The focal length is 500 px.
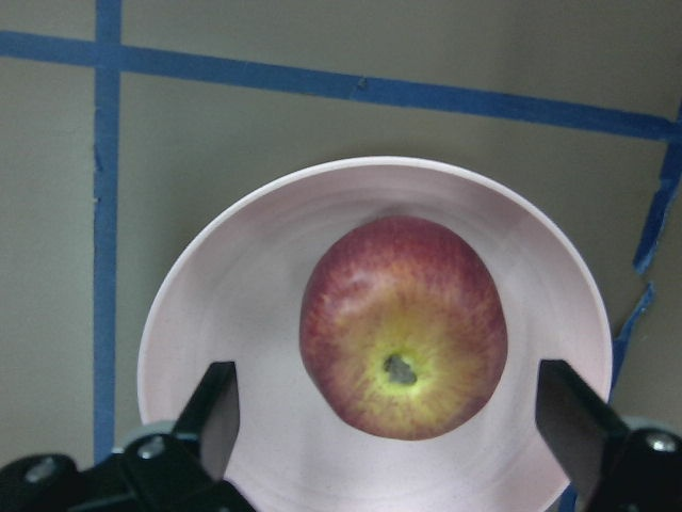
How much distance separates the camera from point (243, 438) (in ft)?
0.749

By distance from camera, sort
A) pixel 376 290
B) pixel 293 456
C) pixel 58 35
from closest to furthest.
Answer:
pixel 376 290 → pixel 58 35 → pixel 293 456

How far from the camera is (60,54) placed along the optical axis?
0.193m

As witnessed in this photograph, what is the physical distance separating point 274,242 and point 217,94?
6.3 cm

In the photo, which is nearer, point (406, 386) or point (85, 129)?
point (406, 386)

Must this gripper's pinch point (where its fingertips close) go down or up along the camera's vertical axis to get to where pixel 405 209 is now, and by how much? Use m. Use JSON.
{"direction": "up", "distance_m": 0.057}

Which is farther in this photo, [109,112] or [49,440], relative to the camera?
[49,440]

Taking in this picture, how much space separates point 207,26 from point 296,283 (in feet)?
0.353

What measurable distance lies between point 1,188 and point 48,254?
0.106 ft

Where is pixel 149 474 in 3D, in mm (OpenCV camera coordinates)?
(-37, 41, 92)

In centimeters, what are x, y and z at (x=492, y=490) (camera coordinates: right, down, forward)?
(6.7, 11.1, 23.4)

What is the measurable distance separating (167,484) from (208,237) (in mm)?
111

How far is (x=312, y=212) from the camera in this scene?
199 mm

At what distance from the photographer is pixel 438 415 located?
15.4 centimetres

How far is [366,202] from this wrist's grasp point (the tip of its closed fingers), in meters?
0.071

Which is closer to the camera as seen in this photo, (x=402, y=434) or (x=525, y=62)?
(x=402, y=434)

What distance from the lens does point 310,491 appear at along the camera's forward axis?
239 mm

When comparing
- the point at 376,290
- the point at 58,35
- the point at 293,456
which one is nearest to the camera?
the point at 376,290

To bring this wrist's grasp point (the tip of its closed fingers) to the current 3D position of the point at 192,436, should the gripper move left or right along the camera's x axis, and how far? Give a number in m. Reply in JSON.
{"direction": "left", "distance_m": 0.046}

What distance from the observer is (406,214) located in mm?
203

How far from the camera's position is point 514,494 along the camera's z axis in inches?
9.05

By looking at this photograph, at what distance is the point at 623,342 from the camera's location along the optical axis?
233 millimetres

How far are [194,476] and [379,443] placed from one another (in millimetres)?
162

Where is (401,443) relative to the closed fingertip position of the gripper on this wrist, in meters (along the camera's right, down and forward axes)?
(0.013, 0.051, 0.078)

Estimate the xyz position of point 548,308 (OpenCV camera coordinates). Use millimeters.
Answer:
(84, 23, 212)

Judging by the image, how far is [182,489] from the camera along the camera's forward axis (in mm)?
84

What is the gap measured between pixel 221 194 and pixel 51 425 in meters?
0.140
